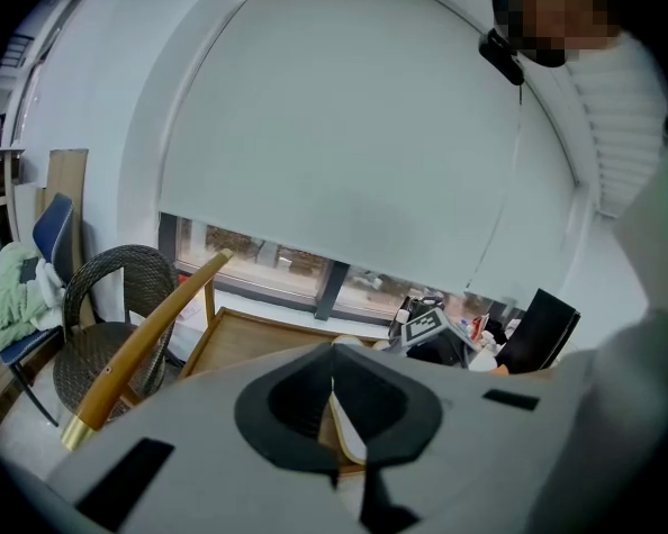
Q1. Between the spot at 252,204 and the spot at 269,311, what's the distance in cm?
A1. 53.0 cm

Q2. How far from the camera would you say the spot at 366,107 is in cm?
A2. 50.5 cm

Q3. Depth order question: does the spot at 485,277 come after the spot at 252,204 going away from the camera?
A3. yes

